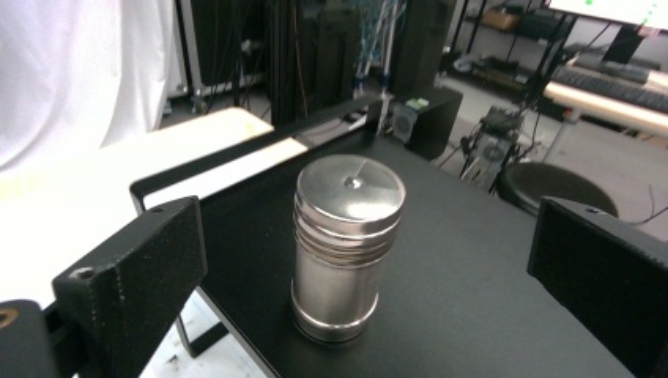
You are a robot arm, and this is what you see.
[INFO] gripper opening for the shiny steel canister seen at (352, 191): 3.3 centimeters
